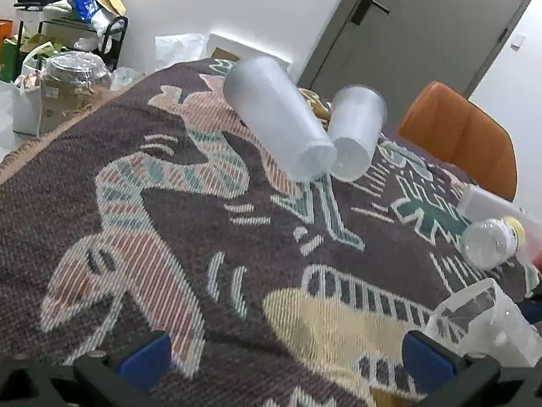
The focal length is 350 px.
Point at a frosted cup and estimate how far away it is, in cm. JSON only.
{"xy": [259, 90], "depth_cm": 35.1}
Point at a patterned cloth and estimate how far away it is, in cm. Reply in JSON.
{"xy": [154, 214], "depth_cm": 23.7}
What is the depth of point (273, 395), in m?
0.182
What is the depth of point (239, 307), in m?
0.213
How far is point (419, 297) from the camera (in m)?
0.314
